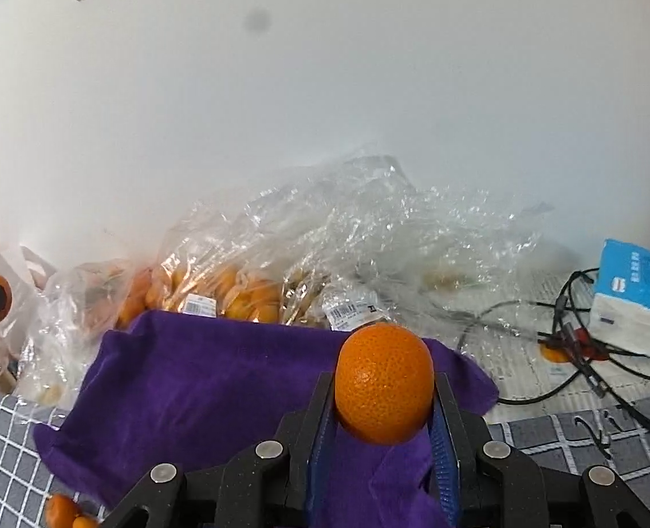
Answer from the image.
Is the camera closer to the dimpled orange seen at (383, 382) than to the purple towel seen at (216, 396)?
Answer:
Yes
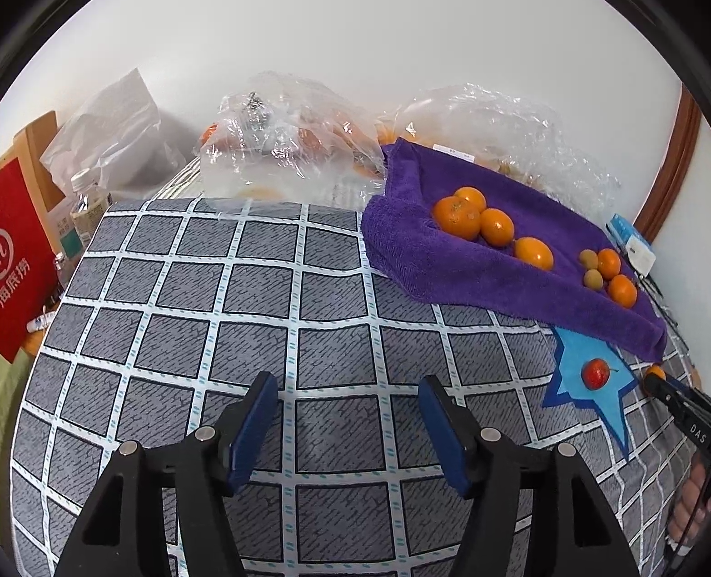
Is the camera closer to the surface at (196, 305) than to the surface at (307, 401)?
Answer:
No
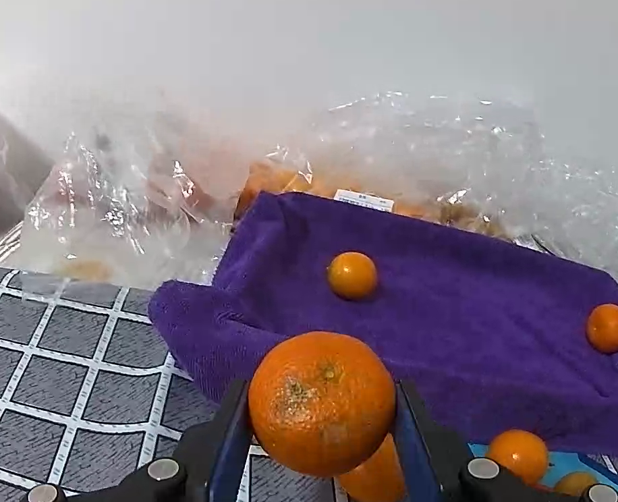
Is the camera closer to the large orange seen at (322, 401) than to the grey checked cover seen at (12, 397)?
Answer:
Yes
